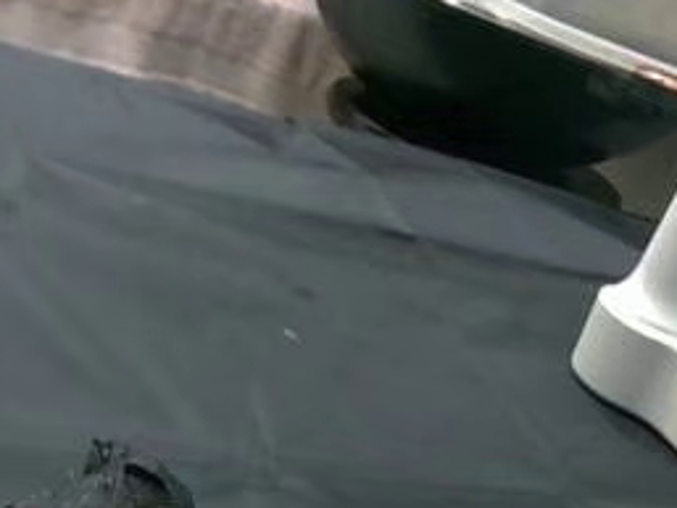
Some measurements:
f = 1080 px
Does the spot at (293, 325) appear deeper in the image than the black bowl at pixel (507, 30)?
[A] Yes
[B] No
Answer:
[B] No
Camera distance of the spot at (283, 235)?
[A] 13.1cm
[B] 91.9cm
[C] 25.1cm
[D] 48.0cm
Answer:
[D] 48.0cm
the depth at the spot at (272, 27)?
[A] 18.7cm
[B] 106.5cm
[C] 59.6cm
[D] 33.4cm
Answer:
[B] 106.5cm
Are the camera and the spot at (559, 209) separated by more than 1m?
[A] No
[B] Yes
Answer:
[A] No
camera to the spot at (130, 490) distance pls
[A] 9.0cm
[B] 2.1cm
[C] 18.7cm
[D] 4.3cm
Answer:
[A] 9.0cm
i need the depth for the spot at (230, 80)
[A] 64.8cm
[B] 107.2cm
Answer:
[B] 107.2cm
